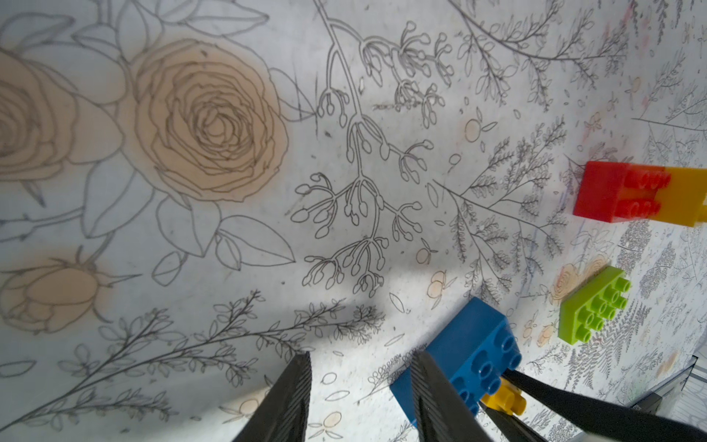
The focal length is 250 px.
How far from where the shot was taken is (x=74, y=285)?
2.52 inches

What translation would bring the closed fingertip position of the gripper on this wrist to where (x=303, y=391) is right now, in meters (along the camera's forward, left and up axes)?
(-0.011, 0.019, -0.003)

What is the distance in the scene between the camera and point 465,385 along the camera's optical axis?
4.54 inches

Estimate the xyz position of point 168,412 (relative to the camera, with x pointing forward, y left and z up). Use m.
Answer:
(0.082, 0.063, -0.059)

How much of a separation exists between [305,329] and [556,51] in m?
0.160

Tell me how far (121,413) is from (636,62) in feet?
0.930

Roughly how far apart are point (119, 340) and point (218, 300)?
27 mm

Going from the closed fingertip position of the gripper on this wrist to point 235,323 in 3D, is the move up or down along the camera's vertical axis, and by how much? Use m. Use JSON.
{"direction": "up", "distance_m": 0.018}

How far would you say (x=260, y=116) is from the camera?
0.236 ft

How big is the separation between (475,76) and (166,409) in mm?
158

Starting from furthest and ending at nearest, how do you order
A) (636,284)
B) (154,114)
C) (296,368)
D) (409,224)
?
1. (636,284)
2. (409,224)
3. (296,368)
4. (154,114)

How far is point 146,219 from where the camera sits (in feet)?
0.219

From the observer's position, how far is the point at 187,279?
0.244 ft

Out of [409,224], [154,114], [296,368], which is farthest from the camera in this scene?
[409,224]

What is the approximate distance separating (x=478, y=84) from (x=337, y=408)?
0.145 meters

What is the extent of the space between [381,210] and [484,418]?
17.4cm

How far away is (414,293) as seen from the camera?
0.379ft

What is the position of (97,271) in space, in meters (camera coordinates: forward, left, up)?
(0.065, 0.069, -0.012)

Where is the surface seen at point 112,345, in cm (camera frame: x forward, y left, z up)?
(7.1, 7.0, -3.3)

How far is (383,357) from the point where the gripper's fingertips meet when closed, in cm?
2.7

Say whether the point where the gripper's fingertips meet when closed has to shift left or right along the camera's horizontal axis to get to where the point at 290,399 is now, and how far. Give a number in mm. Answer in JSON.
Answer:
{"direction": "left", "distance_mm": 19}

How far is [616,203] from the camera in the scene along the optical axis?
139mm

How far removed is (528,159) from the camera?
0.126 metres

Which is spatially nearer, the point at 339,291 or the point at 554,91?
the point at 339,291

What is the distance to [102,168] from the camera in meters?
0.061

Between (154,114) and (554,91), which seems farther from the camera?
(554,91)
